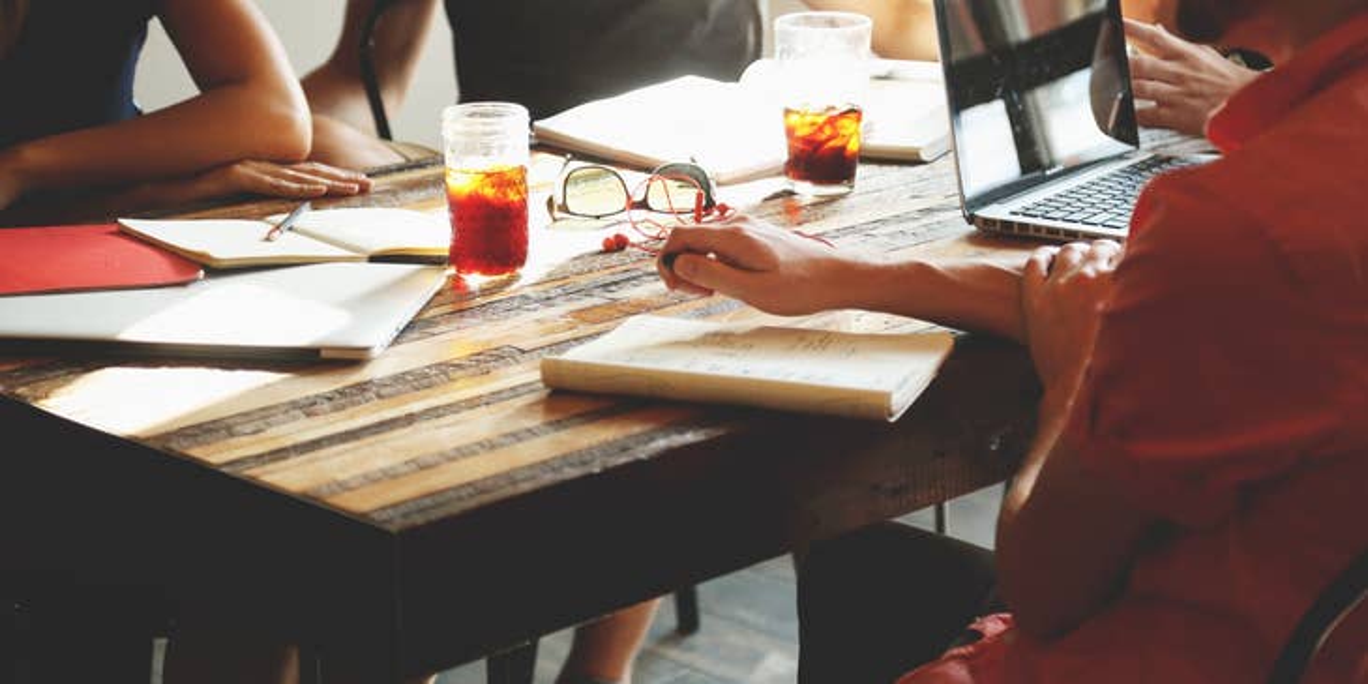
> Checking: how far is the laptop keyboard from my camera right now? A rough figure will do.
2.0 metres.
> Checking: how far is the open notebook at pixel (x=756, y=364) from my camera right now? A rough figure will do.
1.6 metres.
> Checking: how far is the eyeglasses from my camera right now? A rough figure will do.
2.0 metres.
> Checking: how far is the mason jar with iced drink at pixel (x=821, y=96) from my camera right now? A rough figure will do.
2.1 metres.
